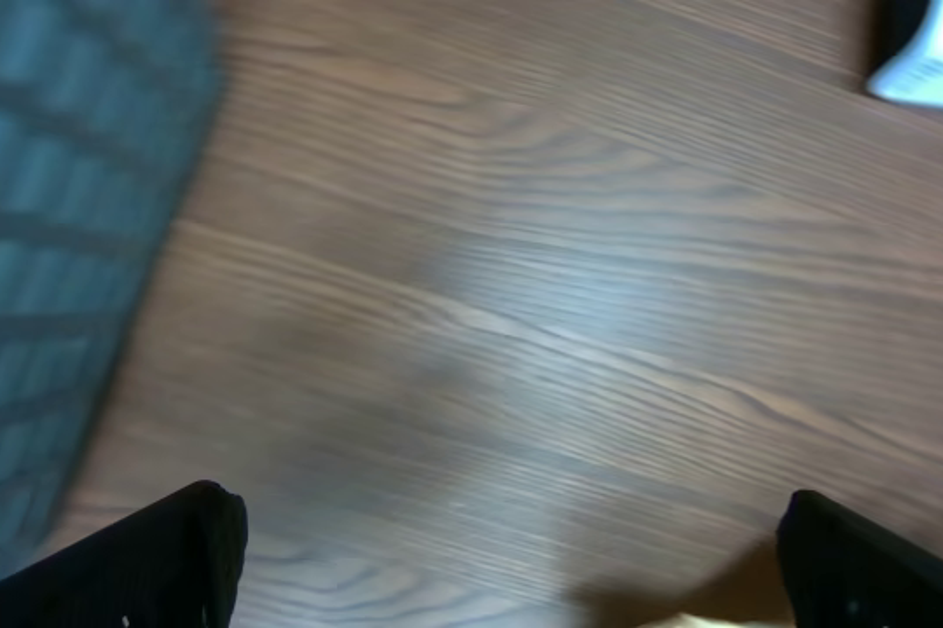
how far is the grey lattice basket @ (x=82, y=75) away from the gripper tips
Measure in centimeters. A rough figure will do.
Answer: 21 centimeters
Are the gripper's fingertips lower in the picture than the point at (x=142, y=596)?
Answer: no
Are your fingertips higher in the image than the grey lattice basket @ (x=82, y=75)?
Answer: no
